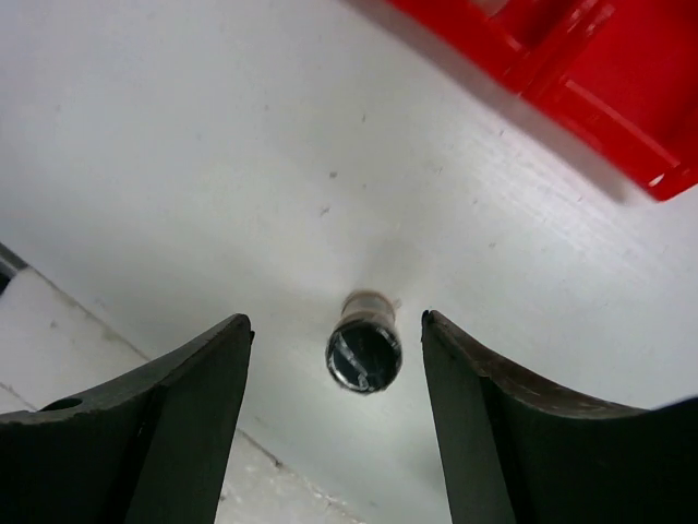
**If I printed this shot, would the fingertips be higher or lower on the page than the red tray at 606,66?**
Lower.

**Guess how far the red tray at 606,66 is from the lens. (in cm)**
About 29.9 centimeters.

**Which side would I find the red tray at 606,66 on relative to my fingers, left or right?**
Right.

